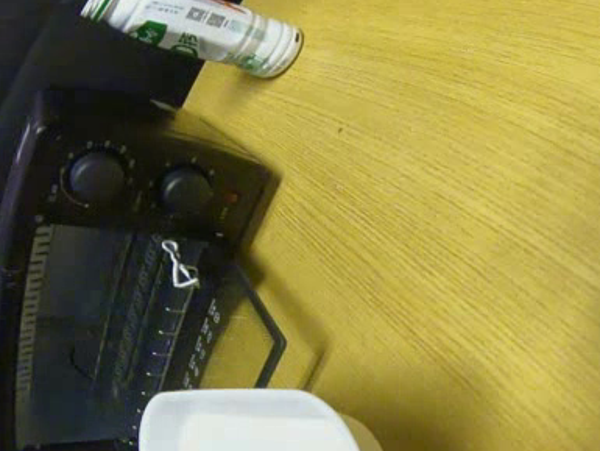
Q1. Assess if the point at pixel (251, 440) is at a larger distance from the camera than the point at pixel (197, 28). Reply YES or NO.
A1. NO

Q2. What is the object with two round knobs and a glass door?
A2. A toaster oven

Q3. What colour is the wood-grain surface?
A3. Yellowish brown

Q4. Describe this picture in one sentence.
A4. A black toaster oven sits on a wood-grain surface, with a white and green can near the top and a smooth white object at the bottom edge.

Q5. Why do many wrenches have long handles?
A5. A longer handle gives more leverage, so it takes less force to turn a tight nut or bolt.

